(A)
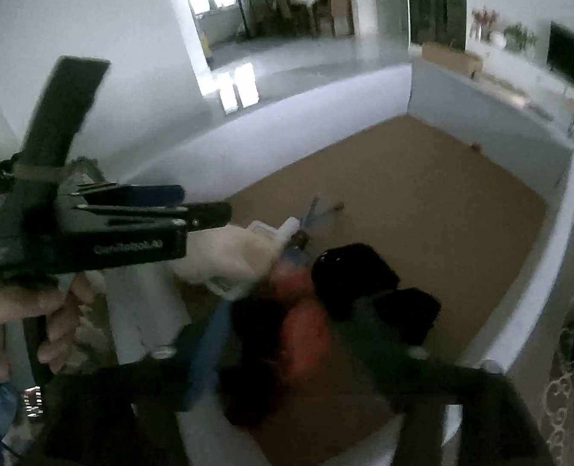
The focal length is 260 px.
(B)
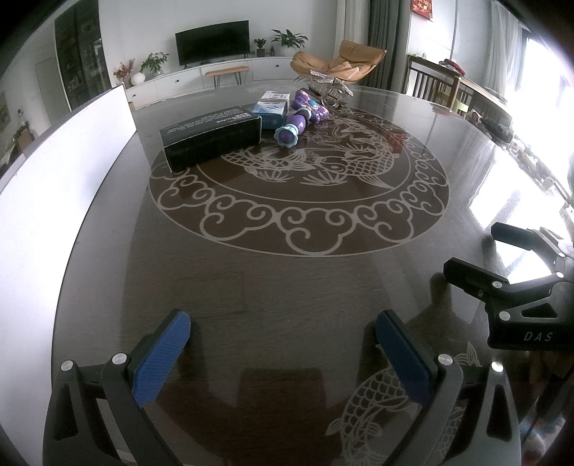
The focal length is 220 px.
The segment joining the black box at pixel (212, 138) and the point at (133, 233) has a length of 11 centimeters.
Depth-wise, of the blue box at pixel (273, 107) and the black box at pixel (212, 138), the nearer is the black box.
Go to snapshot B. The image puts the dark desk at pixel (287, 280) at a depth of 12 centimeters.
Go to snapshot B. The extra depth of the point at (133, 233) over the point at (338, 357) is 5 centimeters.
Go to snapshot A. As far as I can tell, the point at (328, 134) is 33 centimeters from the camera.
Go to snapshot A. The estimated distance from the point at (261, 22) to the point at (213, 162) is 467 centimeters.
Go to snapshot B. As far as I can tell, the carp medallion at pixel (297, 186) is 17 centimeters from the camera.
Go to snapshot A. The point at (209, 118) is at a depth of 182 centimeters.
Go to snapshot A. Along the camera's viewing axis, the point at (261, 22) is 336 centimeters out.
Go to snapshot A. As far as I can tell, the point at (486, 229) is 22 centimeters from the camera.
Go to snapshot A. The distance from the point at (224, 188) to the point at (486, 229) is 29 centimeters.
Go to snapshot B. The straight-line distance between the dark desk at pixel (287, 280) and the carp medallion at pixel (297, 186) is 8 centimeters.
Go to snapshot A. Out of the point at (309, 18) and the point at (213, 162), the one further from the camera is the point at (309, 18).
